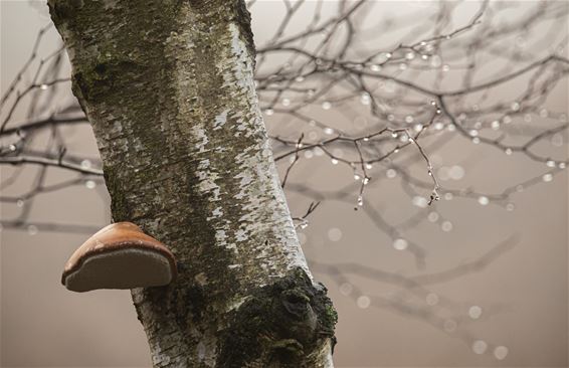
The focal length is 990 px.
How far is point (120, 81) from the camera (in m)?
1.261
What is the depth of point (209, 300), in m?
1.178
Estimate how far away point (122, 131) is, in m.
1.248
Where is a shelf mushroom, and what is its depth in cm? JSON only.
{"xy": [120, 260], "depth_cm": 117.7}
